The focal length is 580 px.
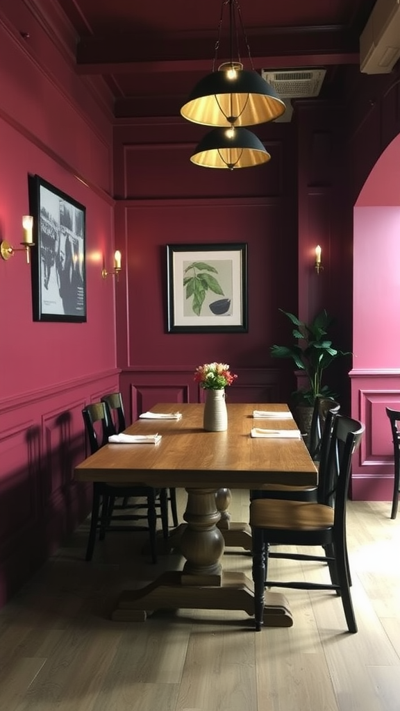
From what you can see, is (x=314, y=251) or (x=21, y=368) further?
(x=314, y=251)

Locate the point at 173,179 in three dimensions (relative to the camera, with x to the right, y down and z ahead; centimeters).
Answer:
(-24, -161, 534)

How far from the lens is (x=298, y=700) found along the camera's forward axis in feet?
7.15

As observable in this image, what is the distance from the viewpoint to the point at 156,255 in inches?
212

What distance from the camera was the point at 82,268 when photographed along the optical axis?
14.1 feet

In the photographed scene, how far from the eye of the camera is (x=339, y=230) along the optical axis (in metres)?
5.07

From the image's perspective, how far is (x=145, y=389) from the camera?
214 inches

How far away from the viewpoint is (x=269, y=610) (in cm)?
273

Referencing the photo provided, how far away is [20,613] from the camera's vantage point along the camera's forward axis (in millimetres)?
2877

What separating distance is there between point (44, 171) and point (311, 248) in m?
2.50

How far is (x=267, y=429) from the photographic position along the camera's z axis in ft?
11.0

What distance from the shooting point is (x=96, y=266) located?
4785 mm

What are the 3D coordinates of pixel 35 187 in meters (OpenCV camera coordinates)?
(-0.94, -0.96, 3.35)

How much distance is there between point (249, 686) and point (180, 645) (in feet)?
1.31

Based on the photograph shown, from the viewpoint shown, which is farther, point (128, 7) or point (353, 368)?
point (353, 368)

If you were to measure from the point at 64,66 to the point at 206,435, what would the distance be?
8.72 feet

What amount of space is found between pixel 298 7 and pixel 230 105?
144 cm

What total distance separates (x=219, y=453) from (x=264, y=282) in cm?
291

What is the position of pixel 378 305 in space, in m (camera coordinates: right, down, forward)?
(1.43, -0.40, 4.69)

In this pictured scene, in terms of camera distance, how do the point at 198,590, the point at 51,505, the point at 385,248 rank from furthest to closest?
the point at 385,248
the point at 51,505
the point at 198,590

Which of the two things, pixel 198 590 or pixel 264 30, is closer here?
pixel 198 590

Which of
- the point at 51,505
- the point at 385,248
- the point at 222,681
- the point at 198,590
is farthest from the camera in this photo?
the point at 385,248

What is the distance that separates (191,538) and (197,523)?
0.27 ft
